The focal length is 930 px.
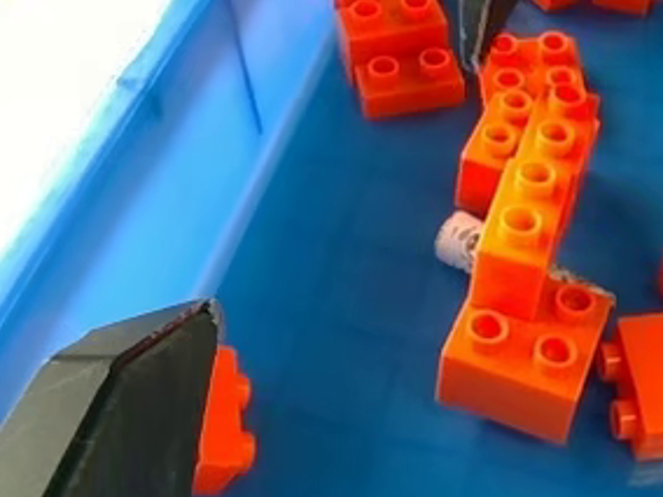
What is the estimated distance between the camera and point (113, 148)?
0.187 m

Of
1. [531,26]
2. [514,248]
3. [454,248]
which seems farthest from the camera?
[531,26]

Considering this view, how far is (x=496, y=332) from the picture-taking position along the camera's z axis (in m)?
0.190

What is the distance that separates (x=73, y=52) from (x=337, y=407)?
0.142 m

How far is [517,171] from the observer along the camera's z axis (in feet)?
0.635

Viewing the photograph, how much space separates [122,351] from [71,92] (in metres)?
0.208

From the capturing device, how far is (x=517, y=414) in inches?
7.47

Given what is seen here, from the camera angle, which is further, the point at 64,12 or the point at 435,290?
the point at 64,12

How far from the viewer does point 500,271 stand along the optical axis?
0.186 m

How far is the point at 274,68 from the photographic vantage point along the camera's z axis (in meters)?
0.254

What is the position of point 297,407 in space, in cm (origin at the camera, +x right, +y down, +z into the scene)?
(-0.7, 3.6, 21.0)

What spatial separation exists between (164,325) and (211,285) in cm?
14.1

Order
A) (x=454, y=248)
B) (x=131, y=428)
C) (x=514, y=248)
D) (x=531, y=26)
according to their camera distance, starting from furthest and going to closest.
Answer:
(x=531, y=26) → (x=454, y=248) → (x=514, y=248) → (x=131, y=428)

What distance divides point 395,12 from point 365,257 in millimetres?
80

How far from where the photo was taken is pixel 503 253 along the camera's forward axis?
0.183 metres

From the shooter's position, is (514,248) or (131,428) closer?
(131,428)

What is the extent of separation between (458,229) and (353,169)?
4.1cm

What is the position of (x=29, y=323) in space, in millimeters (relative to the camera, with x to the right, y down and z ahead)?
(-52, 13, 169)

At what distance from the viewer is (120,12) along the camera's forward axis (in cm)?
29.5

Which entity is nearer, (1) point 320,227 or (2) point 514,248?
(2) point 514,248

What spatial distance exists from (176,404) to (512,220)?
113 millimetres

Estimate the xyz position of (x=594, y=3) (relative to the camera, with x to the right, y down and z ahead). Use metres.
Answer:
(0.084, -0.078, 0.290)

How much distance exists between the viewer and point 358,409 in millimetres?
209
